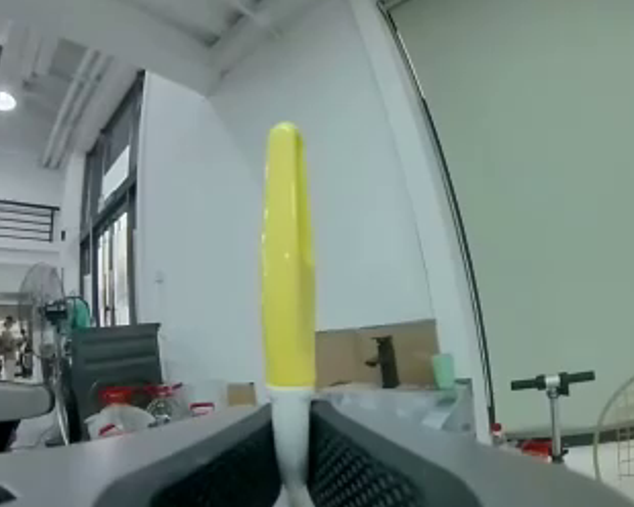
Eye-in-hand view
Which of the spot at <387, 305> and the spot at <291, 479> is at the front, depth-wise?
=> the spot at <291, 479>
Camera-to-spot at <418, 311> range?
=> about 1.06 m
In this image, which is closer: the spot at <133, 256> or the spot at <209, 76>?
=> the spot at <209, 76>
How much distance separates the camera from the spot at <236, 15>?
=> about 1.70 m
